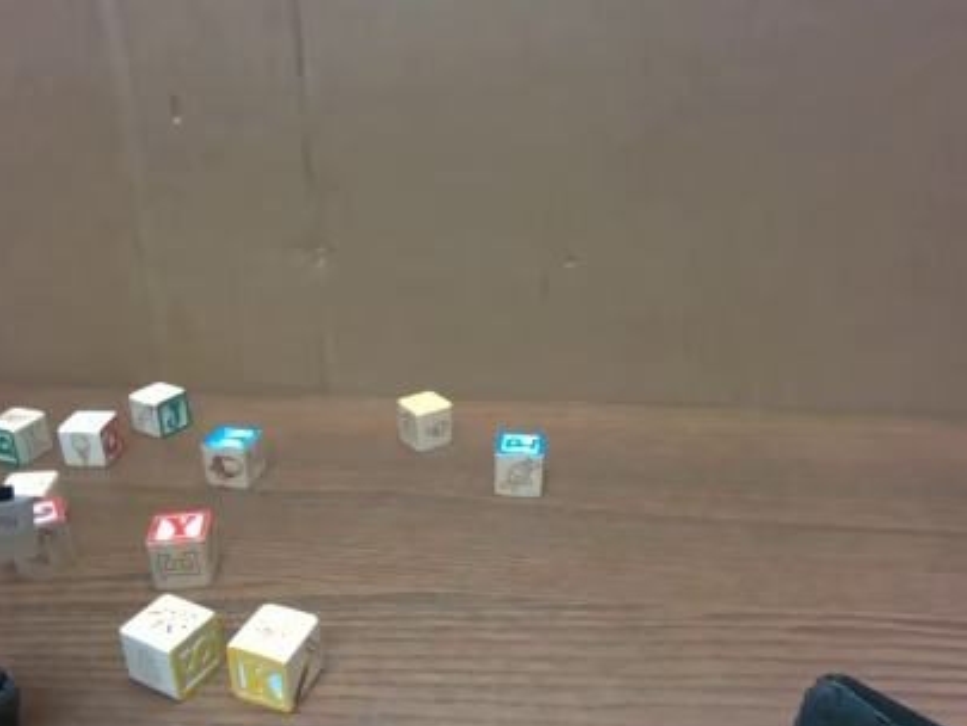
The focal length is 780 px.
### Planning a pinch grasp on the cream cube at (x=173, y=636): how wide is it (cm)? Round it.
Around 4 cm.

